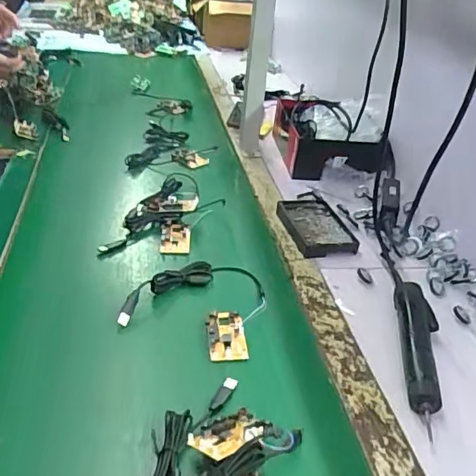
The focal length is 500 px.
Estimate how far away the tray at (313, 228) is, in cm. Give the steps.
Opposite edges: (278, 202), (357, 251)
True size parallel to the image plane ~ 15.1 cm
Apparent size = sqrt((357 - 278)**2 + (251 - 202)**2) = 93 px
Distance from the camera = focal length * true size / apparent size = 500 * 15.1 / 93 = 81.2 cm
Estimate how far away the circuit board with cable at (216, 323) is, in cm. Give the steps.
Opposite edges: (118, 313), (248, 358)
True size parallel to the image plane ~ 18.0 cm
Apparent size = sqrt((248 - 118)**2 + (358 - 313)**2) = 138 px
Distance from the camera = focal length * true size / apparent size = 500 * 18.0 / 138 = 65.2 cm
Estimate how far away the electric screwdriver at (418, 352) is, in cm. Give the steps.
Opposite edges: (411, 281), (432, 443)
True size parallel to the image plane ~ 19.4 cm
Apparent size = sqrt((432 - 411)**2 + (443 - 281)**2) = 163 px
Distance from the camera = focal length * true size / apparent size = 500 * 19.4 / 163 = 59.5 cm
